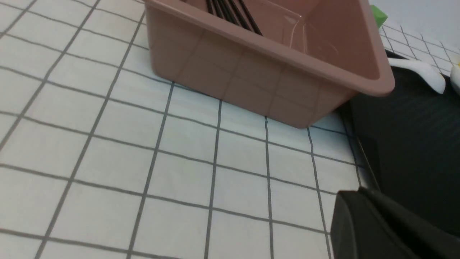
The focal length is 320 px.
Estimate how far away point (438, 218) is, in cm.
30.9
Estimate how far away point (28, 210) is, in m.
0.20
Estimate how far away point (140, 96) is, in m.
0.29
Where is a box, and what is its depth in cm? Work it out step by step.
Location: (258, 75)
Endpoints: (151, 64), (388, 64)
Apparent size = 388 - 151 = 237 px
Actual size ≈ 21.1 cm
Distance = focal length · actual size / apparent size = 320 · 21.1 / 237 = 28.5 cm
